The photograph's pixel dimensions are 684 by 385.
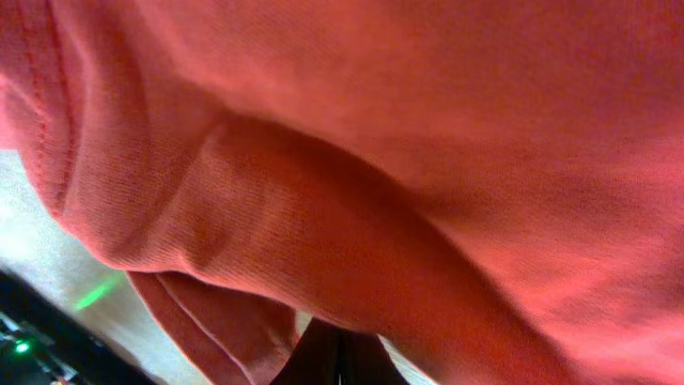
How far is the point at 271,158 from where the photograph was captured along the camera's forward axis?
0.273 ft

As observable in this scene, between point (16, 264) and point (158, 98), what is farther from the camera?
point (16, 264)

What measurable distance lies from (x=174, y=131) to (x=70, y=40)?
0.037 m

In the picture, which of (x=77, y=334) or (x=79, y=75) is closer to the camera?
(x=79, y=75)

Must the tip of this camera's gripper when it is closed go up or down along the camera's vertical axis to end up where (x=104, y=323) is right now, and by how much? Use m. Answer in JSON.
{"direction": "down", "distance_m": 0.083}

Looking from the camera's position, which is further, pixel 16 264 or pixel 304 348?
pixel 16 264

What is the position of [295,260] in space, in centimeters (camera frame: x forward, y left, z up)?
(7.8, 1.0, -1.5)

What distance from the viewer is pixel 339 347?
7.1 cm

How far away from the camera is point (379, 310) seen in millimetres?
77

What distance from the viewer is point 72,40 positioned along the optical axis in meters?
0.091

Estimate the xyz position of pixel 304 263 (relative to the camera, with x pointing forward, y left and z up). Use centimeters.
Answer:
(7.7, 0.8, -1.6)

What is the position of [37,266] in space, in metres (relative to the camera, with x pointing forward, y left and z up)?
(0.313, 0.275, -0.069)

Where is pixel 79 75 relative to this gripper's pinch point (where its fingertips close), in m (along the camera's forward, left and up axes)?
(0.001, 0.072, 0.067)

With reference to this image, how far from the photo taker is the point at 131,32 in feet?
0.284

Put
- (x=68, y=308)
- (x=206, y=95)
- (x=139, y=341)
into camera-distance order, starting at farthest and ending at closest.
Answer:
(x=68, y=308) > (x=139, y=341) > (x=206, y=95)

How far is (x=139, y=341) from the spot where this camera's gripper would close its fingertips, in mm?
271

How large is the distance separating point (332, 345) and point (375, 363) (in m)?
0.011

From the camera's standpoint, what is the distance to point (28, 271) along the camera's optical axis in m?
0.333

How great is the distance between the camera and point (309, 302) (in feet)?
0.254

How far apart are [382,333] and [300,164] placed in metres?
0.043

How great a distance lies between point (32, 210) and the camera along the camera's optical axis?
248mm

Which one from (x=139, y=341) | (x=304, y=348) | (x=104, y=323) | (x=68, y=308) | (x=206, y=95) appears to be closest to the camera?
(x=304, y=348)

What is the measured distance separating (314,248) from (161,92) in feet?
0.191

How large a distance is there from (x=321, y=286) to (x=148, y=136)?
2.49 inches

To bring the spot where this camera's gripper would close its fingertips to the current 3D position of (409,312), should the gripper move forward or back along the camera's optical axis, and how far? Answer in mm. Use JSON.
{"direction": "back", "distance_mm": 18}

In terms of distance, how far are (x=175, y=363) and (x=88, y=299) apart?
0.100m

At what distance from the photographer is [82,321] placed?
33.5 centimetres
